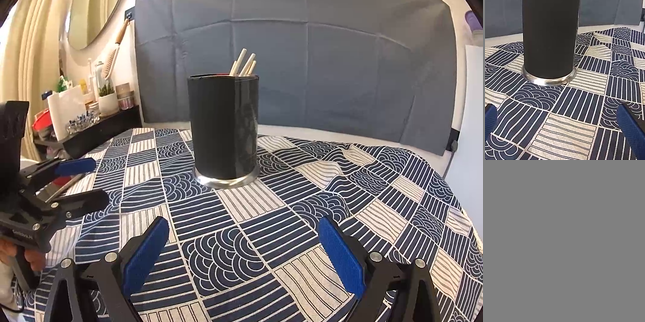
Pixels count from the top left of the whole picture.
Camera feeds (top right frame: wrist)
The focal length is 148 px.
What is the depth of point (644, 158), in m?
0.056
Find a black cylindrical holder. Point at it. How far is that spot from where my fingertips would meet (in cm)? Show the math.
Where the fingertips would meet: at (555, 102), depth ~ 13.1 cm
Black cylindrical holder: at (550, 37), depth ~ 23.6 cm
Ahead = object depth - fingertip depth = 23.6 - 13.1 = 10.5 cm
Right of the fingertips ~ -0.8 cm
Down from the fingertips ~ -7.8 cm
Total distance = sqrt(ahead**2 + right**2 + down**2) = sqrt(10.5**2 + (-0.8)**2 + (-7.8)**2) = 13.1 cm
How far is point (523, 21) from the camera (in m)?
0.248
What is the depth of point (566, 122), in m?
0.197
